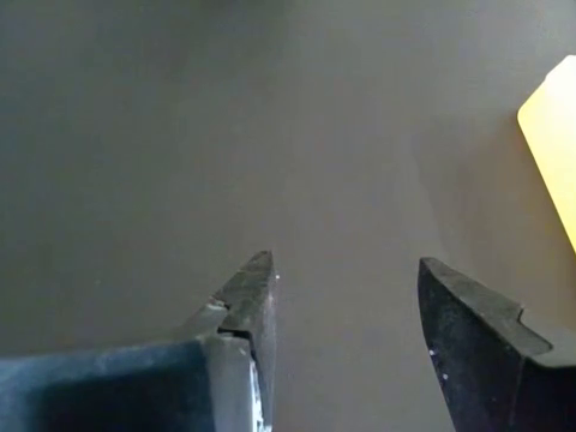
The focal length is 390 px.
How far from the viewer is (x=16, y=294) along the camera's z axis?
0.238 m

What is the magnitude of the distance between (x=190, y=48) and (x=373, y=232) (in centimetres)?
20.8

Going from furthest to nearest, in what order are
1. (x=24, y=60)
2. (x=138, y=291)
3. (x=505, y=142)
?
(x=505, y=142) → (x=24, y=60) → (x=138, y=291)

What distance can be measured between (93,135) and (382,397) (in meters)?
0.265

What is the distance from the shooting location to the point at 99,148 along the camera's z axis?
27.8cm

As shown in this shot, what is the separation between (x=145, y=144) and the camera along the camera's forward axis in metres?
0.286

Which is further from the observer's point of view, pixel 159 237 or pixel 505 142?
pixel 505 142

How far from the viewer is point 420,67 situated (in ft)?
1.223

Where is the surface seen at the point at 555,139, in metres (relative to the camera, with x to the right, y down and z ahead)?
(0.248, -0.071, 0.340)

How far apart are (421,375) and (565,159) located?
23.7cm

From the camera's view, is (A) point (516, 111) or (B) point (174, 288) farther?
(A) point (516, 111)

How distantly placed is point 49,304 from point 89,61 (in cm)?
17.7

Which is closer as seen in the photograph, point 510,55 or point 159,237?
point 159,237

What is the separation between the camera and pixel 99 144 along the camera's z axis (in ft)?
0.915

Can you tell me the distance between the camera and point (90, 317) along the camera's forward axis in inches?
9.47

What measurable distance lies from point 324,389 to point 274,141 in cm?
18.3

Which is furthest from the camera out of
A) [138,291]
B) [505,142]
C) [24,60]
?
[505,142]

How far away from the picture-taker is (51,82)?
0.289 metres

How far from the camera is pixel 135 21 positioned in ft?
1.061

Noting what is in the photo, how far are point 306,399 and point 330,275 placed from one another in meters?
0.082

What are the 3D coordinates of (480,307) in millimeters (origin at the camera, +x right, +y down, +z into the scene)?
(36, 17, 70)

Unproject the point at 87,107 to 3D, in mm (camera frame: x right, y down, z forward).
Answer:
(-140, -76, 287)

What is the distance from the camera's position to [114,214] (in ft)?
0.867
